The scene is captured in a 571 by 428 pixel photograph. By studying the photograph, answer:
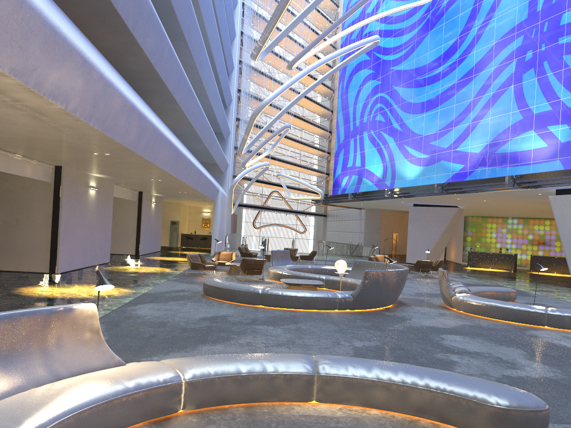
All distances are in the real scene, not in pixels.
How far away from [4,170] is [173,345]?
852 cm

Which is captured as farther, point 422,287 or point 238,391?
point 422,287

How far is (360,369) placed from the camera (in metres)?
5.10

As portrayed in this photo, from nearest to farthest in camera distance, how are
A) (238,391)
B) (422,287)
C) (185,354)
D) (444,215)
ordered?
(238,391), (185,354), (422,287), (444,215)

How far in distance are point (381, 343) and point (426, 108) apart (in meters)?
24.8

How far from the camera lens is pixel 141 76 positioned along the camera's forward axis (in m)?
16.7

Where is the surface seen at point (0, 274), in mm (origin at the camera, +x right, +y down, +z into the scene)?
(-8520, 1303, 14762)

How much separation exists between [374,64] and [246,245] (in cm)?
1691

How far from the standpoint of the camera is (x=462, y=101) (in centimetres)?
2714

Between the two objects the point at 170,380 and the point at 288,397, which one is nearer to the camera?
the point at 170,380

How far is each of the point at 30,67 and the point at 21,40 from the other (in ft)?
1.62

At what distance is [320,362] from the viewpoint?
17.1 feet

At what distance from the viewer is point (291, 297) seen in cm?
1103

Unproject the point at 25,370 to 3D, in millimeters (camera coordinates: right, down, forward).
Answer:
(-2132, 1148, 4050)

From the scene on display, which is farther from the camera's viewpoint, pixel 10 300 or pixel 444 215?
pixel 444 215

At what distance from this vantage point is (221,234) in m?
35.0

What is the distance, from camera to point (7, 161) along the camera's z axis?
42.3ft

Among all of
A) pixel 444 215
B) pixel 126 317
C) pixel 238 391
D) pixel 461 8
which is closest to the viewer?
pixel 238 391

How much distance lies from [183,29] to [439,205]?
22.1 m

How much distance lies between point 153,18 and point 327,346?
8.74 meters

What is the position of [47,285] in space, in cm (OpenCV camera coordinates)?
(-624, 143, 1294)

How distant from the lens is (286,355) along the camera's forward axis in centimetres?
538

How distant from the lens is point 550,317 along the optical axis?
10495 millimetres
